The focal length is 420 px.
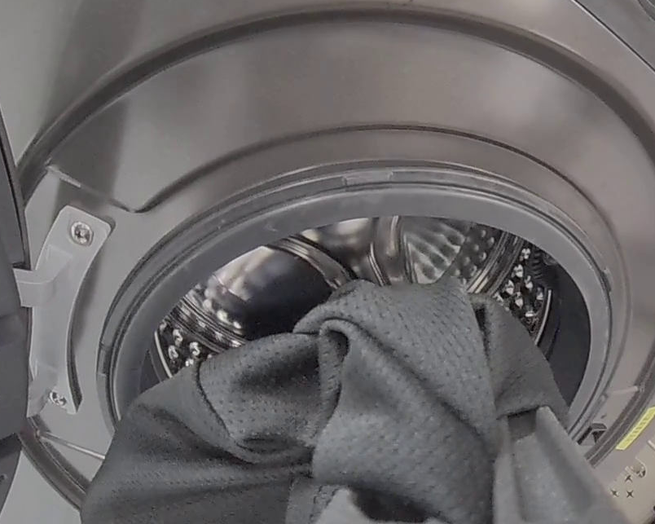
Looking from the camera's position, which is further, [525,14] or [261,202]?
[261,202]

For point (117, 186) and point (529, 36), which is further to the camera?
point (117, 186)

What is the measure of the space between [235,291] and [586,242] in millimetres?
451

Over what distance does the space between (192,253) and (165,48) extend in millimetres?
84

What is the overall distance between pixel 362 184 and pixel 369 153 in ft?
0.045

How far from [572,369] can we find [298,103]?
0.258 meters

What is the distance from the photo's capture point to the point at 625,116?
0.167 metres

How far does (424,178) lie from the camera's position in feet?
0.587

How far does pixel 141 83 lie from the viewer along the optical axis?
0.154 metres

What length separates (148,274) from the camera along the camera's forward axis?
19.6cm

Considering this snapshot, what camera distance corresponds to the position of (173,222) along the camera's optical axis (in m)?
0.188

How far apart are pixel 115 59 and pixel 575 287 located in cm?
25.7

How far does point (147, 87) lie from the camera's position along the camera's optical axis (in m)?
0.155

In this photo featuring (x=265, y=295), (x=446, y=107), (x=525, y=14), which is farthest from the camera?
(x=265, y=295)

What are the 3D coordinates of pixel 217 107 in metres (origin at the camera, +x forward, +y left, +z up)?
(0.164, 0.046, 0.058)

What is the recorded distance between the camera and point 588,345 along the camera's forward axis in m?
0.248

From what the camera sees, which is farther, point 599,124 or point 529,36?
point 599,124

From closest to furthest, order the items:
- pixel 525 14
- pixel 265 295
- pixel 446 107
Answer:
pixel 525 14 < pixel 446 107 < pixel 265 295

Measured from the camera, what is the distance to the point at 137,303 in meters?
0.203

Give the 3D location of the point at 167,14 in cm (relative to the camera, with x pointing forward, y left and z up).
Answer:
(13.5, 6.2, 8.2)

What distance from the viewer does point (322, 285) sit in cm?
56.0

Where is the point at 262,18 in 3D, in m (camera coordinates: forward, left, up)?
(0.138, 0.028, 0.084)

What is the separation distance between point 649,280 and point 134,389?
315 millimetres
